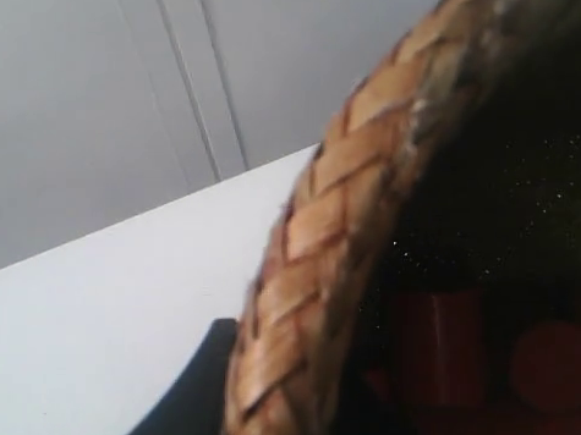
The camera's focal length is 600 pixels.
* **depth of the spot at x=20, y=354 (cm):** 55.6
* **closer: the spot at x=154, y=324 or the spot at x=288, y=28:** spot at x=154, y=324
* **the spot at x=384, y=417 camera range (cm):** 8.2
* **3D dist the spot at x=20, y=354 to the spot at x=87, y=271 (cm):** 10.3
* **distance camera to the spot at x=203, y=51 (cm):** 63.4
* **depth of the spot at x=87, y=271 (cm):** 61.8
